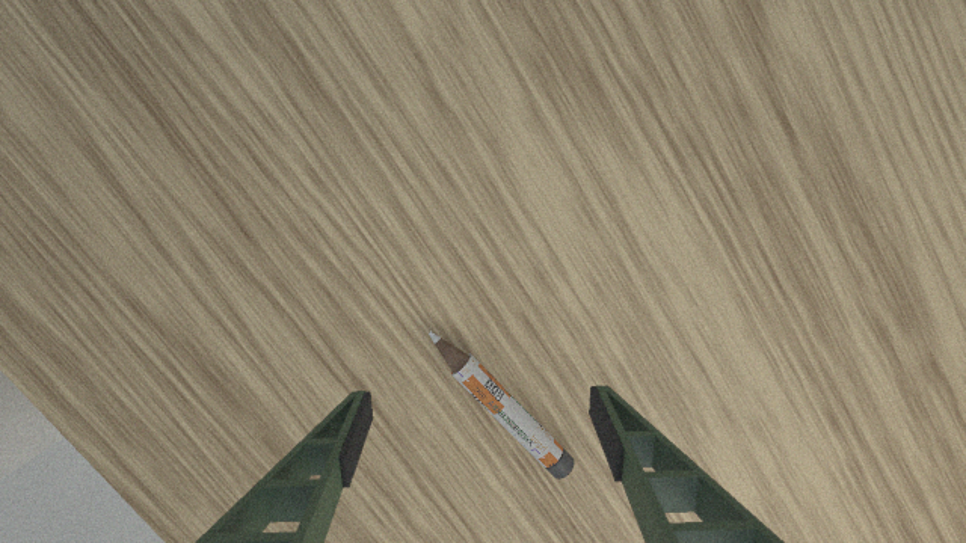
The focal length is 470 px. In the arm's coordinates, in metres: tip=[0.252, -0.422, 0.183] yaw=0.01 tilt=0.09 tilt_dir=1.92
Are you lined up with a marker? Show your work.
Marker: at (506, 409)
Where the gripper would land: (485, 298)
Gap right in the picture ≈ 0.010 m
Gap up in the picture ≈ -0.053 m
Picture right, in the arm's axes = (cos(yaw), sin(yaw)) = (cos(0.01), sin(0.01)) = (1.000, 0.010)
Picture up, in the arm's axes = (-sin(yaw), cos(yaw)) = (-0.010, 1.000)
Move = gap right × picture right + gap up × picture up = 0.010 × (1.000, 0.010) + (-0.053) × (-0.010, 1.000) = (0.011, -0.053) m
Goal = tip + move = (0.252, -0.422) + (0.011, -0.053) = (0.263, -0.475) m
Length of the move = √(0.011² + (-0.053)²) = 0.054 m
Lined up (within 0.02 m)? 0.054 ≥ 0.02, so no
